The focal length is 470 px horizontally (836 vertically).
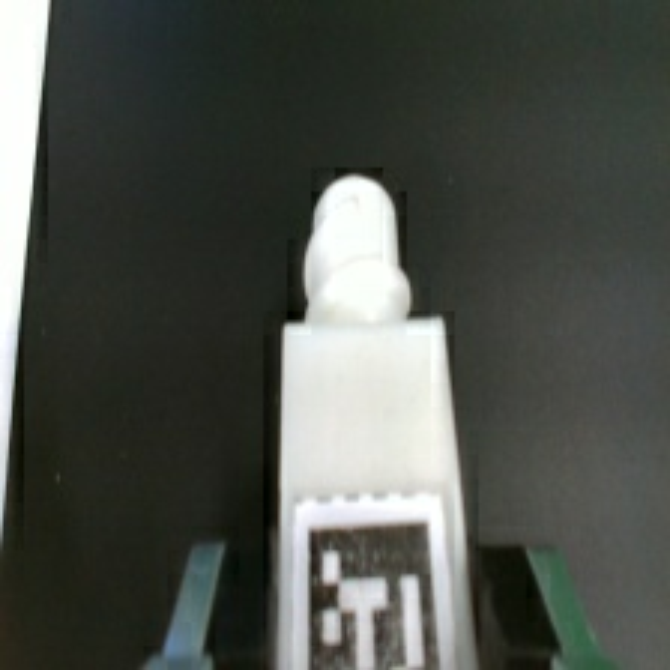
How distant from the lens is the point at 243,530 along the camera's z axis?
107 mm

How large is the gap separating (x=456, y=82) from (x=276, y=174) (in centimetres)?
6.0

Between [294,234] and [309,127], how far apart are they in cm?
2.3

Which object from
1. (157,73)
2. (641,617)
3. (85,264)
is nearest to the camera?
(641,617)

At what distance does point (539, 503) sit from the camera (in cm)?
11.0

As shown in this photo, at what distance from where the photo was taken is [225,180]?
0.451ft

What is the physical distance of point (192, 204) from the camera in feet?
0.442

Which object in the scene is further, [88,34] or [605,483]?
[88,34]

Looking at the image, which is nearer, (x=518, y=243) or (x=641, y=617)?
(x=641, y=617)

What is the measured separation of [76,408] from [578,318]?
0.420ft

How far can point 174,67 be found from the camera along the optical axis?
15.1 centimetres

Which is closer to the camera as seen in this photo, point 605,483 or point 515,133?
point 605,483

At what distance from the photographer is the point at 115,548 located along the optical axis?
105 millimetres

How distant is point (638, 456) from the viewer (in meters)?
0.114

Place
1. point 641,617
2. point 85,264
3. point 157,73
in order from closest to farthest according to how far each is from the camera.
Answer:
1. point 641,617
2. point 85,264
3. point 157,73

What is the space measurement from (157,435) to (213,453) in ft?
0.046

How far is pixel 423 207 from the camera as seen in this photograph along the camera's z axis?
0.135 m

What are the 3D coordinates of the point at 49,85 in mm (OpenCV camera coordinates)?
(-90, -43, 147)

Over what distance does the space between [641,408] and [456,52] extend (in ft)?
0.264

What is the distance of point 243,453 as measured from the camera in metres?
0.113

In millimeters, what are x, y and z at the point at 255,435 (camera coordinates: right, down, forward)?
(-20, 14, 114)

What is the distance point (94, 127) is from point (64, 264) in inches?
1.13

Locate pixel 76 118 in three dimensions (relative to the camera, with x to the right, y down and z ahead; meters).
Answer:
(-0.080, -0.036, 0.144)
